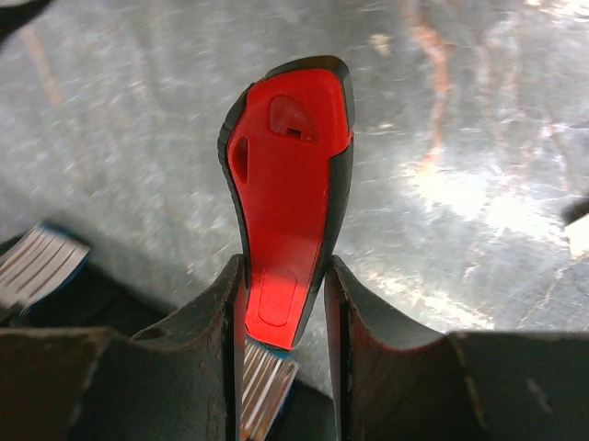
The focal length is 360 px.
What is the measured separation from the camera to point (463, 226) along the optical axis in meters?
0.19

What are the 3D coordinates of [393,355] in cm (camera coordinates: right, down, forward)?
(1.4, 1.9, 5.1)

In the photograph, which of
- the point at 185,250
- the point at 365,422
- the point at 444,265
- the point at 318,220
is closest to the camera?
the point at 365,422

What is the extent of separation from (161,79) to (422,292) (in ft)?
0.69

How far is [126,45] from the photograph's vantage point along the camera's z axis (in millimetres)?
218

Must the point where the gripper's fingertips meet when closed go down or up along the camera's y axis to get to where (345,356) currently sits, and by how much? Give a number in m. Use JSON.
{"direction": "down", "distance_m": 0.017}

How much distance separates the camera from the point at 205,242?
0.926 feet

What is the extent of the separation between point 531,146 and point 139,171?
24.9 cm

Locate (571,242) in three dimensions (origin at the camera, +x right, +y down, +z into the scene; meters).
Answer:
(0.135, 0.010, 0.173)

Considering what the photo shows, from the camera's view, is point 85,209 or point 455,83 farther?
point 85,209

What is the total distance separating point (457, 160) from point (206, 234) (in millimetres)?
183

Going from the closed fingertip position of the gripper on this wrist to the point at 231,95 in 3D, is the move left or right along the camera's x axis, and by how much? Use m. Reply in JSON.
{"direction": "left", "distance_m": 0.033}

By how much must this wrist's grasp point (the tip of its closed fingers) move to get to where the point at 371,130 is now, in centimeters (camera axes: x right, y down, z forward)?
(4.3, -6.5, 3.8)

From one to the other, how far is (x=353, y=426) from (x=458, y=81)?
148 mm

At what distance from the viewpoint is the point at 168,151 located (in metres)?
0.25

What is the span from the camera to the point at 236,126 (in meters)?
0.10

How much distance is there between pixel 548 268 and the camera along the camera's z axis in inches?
7.39

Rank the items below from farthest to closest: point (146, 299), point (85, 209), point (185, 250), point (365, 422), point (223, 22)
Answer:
1. point (146, 299)
2. point (85, 209)
3. point (185, 250)
4. point (223, 22)
5. point (365, 422)

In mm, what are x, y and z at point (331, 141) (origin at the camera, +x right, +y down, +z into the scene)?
(10, -21, 94)

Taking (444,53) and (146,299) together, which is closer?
(444,53)

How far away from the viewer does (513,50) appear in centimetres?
14.7

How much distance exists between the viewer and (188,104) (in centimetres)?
22.3

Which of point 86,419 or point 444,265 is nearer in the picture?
point 86,419

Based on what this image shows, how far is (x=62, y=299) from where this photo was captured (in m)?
0.33

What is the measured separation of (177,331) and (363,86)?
5.83 inches

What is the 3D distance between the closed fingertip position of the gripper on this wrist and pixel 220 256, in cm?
14.6
